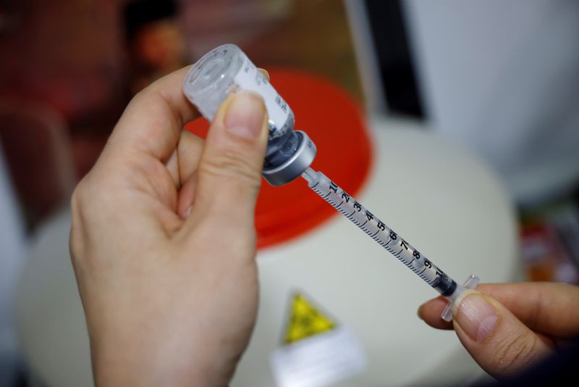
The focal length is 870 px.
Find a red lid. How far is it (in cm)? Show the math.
Location: (330, 157)
Edges: (286, 240), (331, 83)
Apparent size = sqrt((331 - 286)^2 + (240 - 83)^2) = 163 px
Physical size: about 13.8 cm
Depth = focal length * physical size / apparent size = 870 * 13.8 / 163 = 73.7 cm
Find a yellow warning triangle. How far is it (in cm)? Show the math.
Location: (305, 320)
Edges: (287, 327), (327, 316)
Apparent size = sqrt((327 - 287)^2 + (327 - 316)^2) = 41 px
Physical size: about 3.3 cm
Depth = focal length * physical size / apparent size = 870 * 3.3 / 41 = 70.0 cm
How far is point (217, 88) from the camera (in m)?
0.51
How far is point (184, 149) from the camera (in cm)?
59.0
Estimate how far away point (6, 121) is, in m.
0.93
